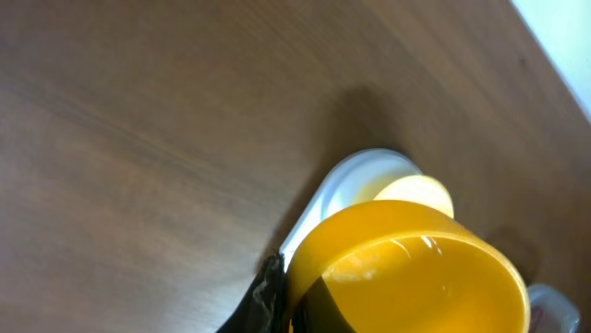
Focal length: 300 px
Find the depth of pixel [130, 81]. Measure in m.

0.274 m.

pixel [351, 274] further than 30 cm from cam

No.

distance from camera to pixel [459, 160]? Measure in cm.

42.6 cm.

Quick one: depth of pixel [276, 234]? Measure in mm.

355 mm.

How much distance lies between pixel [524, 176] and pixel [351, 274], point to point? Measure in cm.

50.8 cm.

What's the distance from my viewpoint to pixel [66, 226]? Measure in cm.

28.1 cm.

